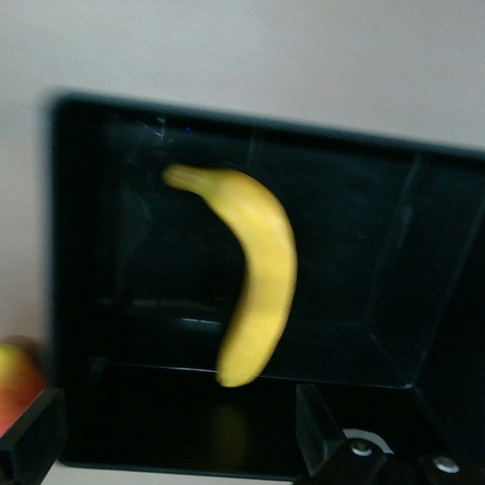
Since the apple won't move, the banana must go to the left in the image to meet it.
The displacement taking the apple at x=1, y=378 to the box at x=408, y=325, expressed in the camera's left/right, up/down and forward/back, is 341 mm right, 33 mm up and 42 mm forward.
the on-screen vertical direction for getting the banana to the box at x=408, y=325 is down
